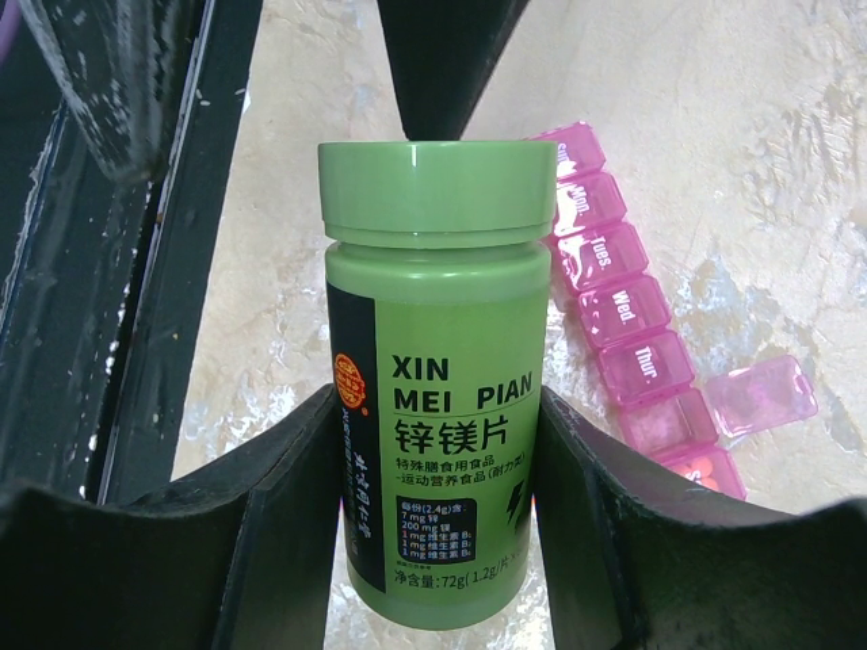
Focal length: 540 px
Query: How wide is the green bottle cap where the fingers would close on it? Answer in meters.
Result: 0.017
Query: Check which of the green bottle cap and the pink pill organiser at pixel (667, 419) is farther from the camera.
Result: pink pill organiser
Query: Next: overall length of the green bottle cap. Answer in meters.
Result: 0.045
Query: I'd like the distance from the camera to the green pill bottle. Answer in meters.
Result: 0.096
